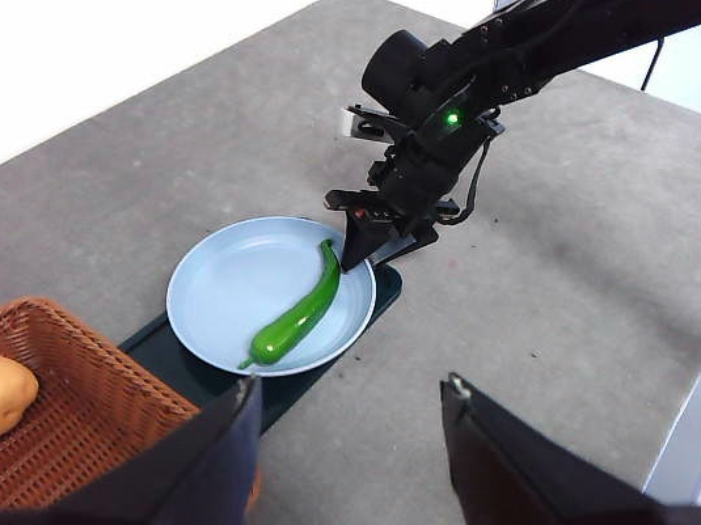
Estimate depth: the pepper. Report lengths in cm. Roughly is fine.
56 cm.
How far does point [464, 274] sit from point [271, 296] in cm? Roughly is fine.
20 cm.
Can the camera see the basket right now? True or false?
True.
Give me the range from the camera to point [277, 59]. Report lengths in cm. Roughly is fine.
92 cm.
